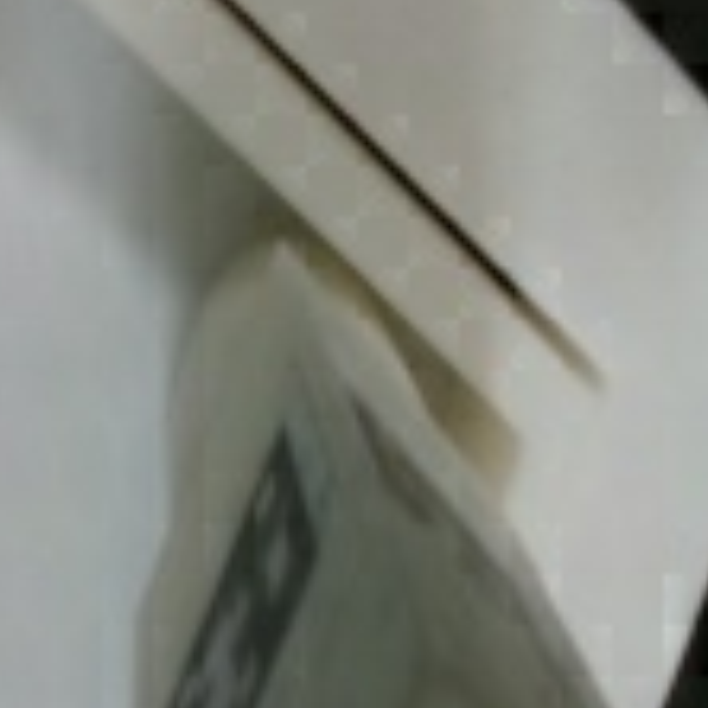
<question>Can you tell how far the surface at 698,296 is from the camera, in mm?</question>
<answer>125 millimeters</answer>
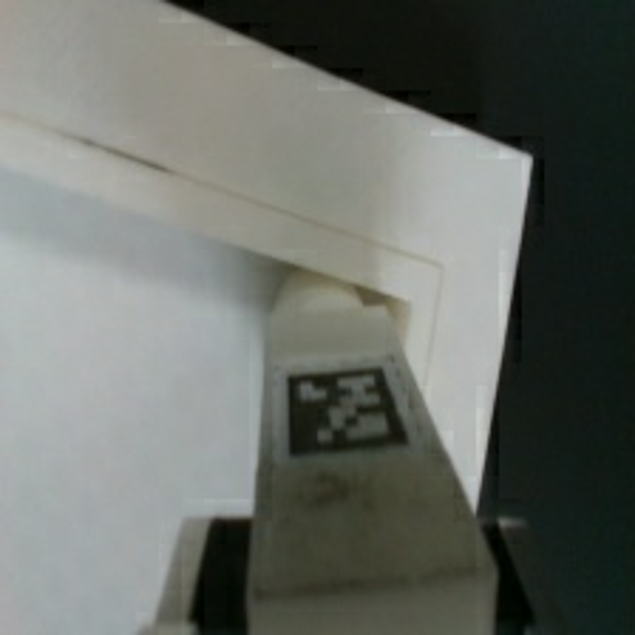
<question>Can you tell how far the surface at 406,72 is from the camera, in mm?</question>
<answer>137 millimeters</answer>
